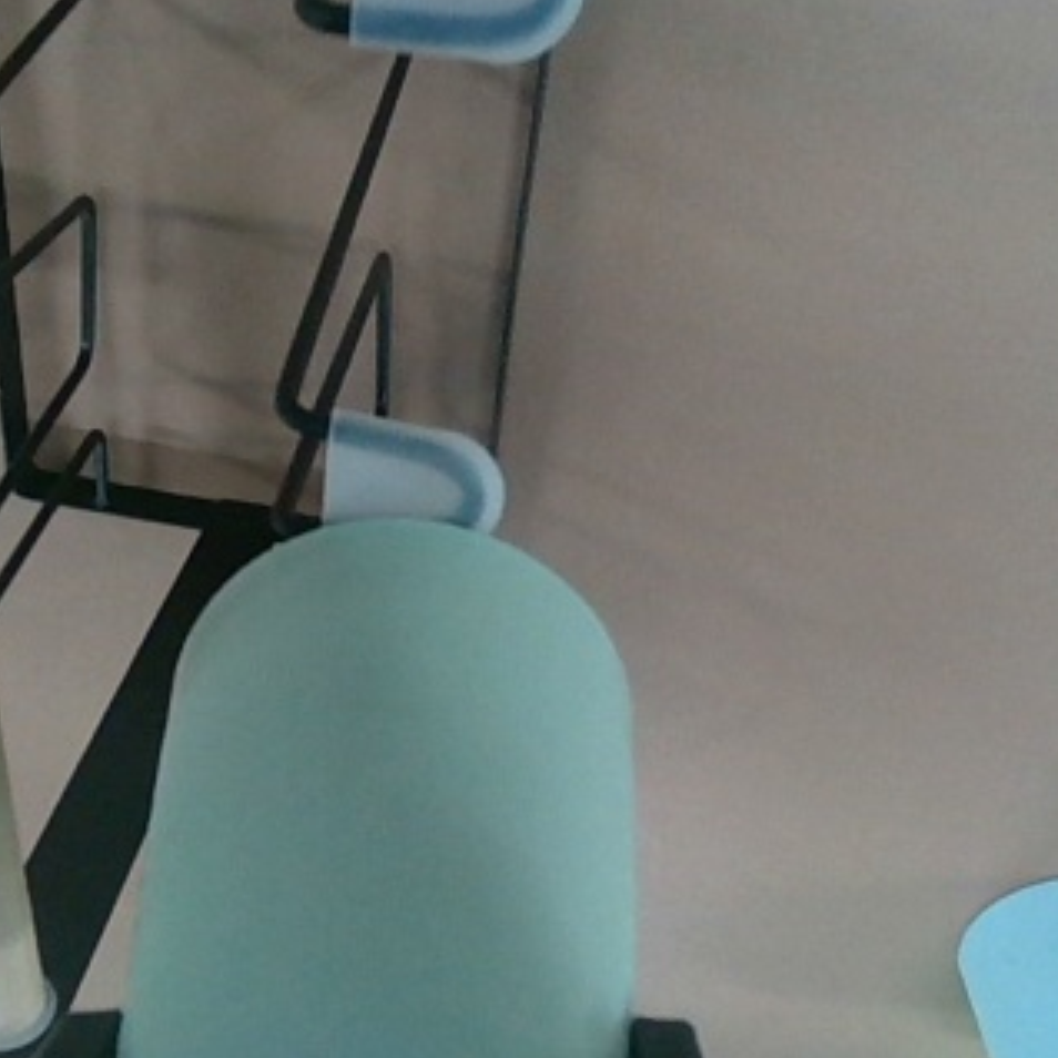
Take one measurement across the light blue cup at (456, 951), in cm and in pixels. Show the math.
Physical span ≈ 5.9 cm
Endpoints: (136, 943), (632, 956)
Apparent span = √((632 − 136)² + (956 − 943)²) = 496 px
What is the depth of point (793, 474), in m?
0.34
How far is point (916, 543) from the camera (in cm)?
34.3
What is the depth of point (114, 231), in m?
0.32
